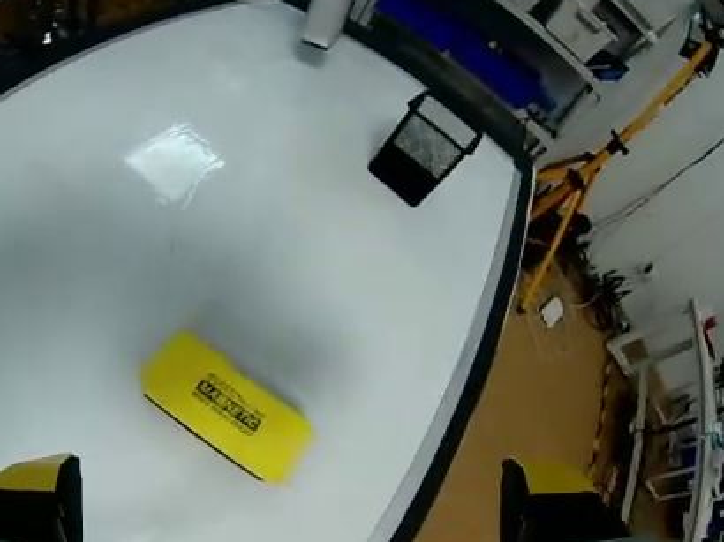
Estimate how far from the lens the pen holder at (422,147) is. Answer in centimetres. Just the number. 38.6
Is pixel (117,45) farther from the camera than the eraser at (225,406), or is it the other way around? pixel (117,45)
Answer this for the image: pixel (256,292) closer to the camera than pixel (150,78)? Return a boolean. True
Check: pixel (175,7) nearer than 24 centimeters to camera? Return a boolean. False
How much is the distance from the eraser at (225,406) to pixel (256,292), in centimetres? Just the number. 10.1
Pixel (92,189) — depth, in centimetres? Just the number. 25.0
